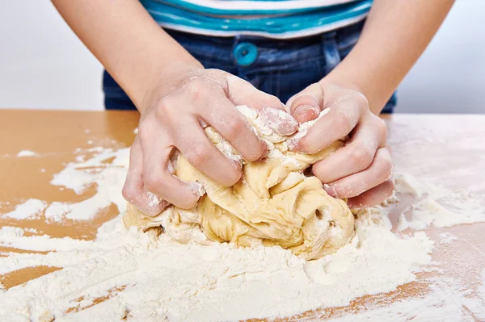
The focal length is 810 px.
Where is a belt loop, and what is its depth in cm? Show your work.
Location: (330, 51)
Opposite edges: (329, 31), (331, 70)
Span in the image = √((331 − 329)² + (70 − 31)²) = 39 px
True span ≈ 5.0 cm
Depth = focal length × true span / span in the image = 810 × 5.0 / 39 = 103.8 cm
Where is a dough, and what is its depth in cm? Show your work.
Location: (259, 202)
Opposite edges: (128, 205), (345, 203)
Span in the image = √((345 − 128)² + (205 − 203)²) = 217 px
True span ≈ 20.3 cm
Depth = focal length × true span / span in the image = 810 × 20.3 / 217 = 75.8 cm
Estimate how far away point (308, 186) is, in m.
0.757
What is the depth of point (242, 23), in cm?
97.9
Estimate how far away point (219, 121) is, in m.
0.720
